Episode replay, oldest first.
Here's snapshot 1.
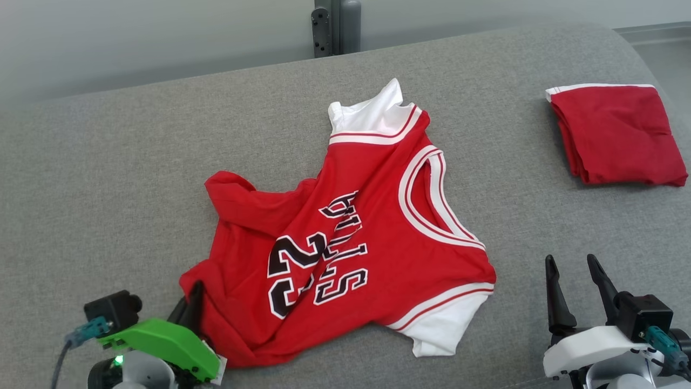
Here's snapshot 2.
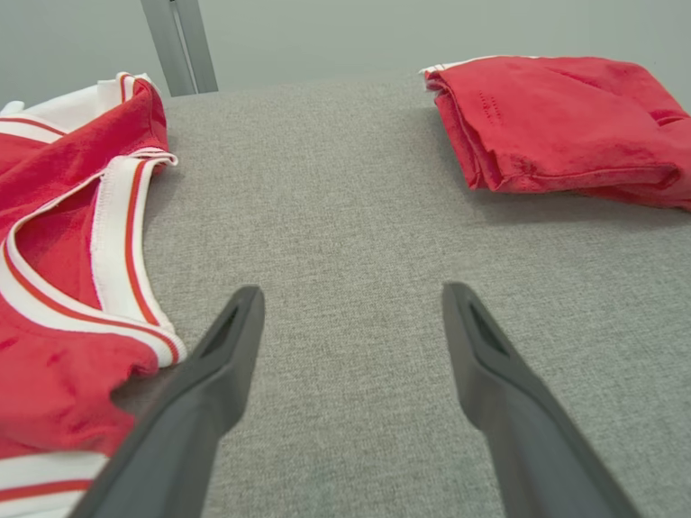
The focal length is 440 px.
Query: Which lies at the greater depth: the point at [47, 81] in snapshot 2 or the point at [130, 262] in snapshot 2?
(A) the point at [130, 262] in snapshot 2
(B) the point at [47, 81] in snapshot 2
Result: (B) the point at [47, 81] in snapshot 2
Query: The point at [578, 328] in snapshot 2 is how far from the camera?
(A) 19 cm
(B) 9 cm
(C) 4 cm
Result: (A) 19 cm
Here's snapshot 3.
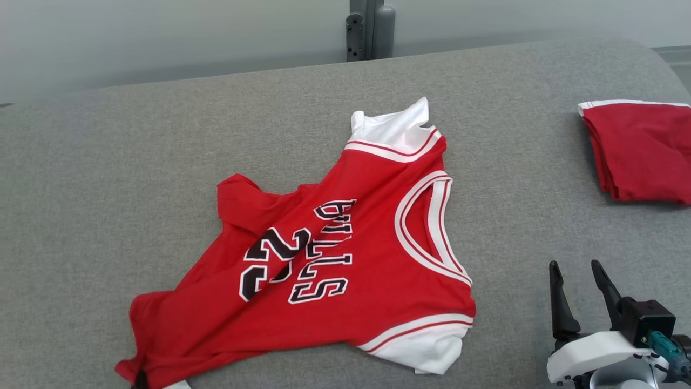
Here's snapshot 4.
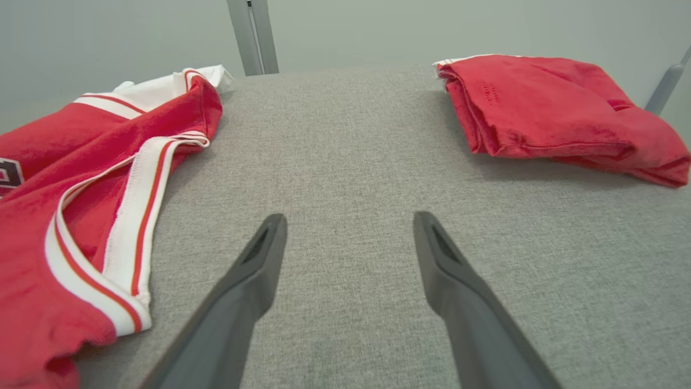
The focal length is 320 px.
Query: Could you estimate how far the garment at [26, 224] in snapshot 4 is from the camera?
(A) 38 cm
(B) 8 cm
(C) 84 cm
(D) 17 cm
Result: (D) 17 cm
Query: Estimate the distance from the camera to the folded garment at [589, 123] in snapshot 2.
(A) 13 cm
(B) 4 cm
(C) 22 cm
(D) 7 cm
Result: (C) 22 cm
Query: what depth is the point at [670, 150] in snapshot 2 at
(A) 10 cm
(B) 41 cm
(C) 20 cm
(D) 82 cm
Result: (C) 20 cm
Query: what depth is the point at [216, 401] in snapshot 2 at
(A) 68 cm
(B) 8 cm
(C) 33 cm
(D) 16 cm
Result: (B) 8 cm
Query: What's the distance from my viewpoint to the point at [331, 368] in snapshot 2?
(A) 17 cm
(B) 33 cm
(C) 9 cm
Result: (A) 17 cm
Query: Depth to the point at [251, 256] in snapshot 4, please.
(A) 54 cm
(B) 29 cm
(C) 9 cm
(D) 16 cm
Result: (C) 9 cm
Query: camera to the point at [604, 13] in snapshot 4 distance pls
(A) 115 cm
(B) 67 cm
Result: (B) 67 cm
